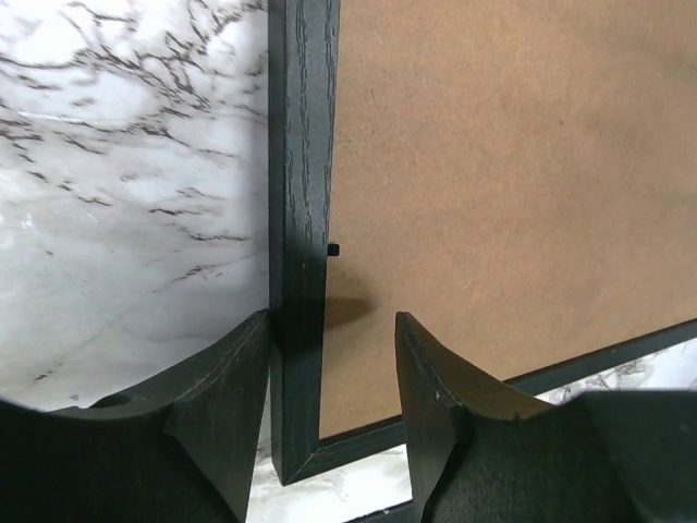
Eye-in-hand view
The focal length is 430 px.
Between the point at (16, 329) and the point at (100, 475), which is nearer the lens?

The point at (100, 475)

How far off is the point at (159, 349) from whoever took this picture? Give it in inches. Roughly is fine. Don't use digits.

Five inches

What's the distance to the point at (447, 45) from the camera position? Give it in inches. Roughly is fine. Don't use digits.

Five inches

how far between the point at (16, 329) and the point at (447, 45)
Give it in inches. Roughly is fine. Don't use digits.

Six inches

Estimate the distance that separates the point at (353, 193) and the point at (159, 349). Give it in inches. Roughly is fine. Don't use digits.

Three inches

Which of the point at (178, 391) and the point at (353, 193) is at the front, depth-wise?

The point at (178, 391)

